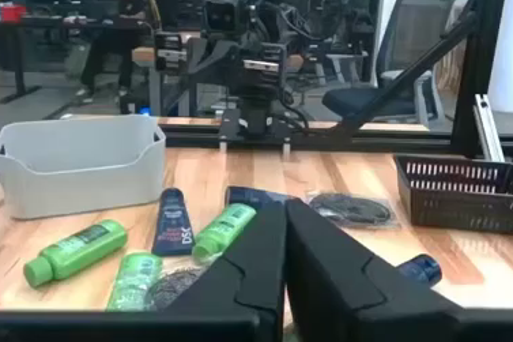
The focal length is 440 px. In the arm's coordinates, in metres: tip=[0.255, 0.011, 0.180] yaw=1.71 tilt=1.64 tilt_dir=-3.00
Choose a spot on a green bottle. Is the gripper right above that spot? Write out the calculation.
Green bottle: at (72, 254)
Spot straight below the gripper: below the image
Offset right in the image ≈ -0.168 m
Offset up in the image ≈ 0.259 m
Image right, in the arm's axes = (cos(yaw), sin(yaw)) = (cos(1.71), sin(1.71)) = (-0.139, 0.990)
Image up, in the arm's axes = (-sin(yaw), cos(yaw)) = (-0.990, -0.139)
Move = offset right · image right + offset up · image up = -0.168 · (-0.139, 0.990) + 0.259 · (-0.990, -0.139) = (-0.233, -0.202) m
Target = tip + move = (0.255, 0.011) + (-0.233, -0.202) = (0.022, -0.191) m
Length of the move = √((-0.233)² + (-0.202)²) = 0.308 m
Lined up (within 0.02 m)? 0.308 ≥ 0.02, so no
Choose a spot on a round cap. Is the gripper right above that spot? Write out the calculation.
Round cap: at (36, 269)
Spot straight below the gripper: below the image
Offset right in the image ≈ -0.193 m
Offset up in the image ≈ 0.238 m
Image right, in the arm's axes = (cos(yaw), sin(yaw)) = (cos(1.71), sin(1.71)) = (-0.139, 0.990)
Image up, in the arm's axes = (-sin(yaw), cos(yaw)) = (-0.990, -0.139)
Move = offset right · image right + offset up · image up = -0.193 · (-0.139, 0.990) + 0.238 · (-0.990, -0.139) = (-0.209, -0.224) m
Target = tip + move = (0.255, 0.011) + (-0.209, -0.224) = (0.046, -0.213) m
Length of the move = √((-0.209)² + (-0.224)²) = 0.306 m
Lined up (within 0.02 m)? 0.306 ≥ 0.02, so no
